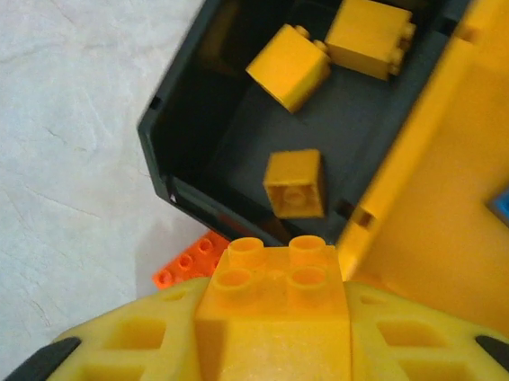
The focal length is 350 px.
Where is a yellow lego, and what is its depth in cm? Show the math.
Location: (274, 287)
Endpoints: (197, 308), (348, 308)
Size in the image = 348 - 197 = 151 px
True size ≈ 3.1 cm
Depth = focal length * true size / size in the image = 350 * 3.1 / 151 = 7.2 cm
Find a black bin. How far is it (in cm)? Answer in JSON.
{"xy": [167, 142], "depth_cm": 20.3}
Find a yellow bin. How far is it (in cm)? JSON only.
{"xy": [436, 220], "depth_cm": 21.1}
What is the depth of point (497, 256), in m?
0.200
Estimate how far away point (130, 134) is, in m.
0.284
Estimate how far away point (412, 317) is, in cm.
6.9
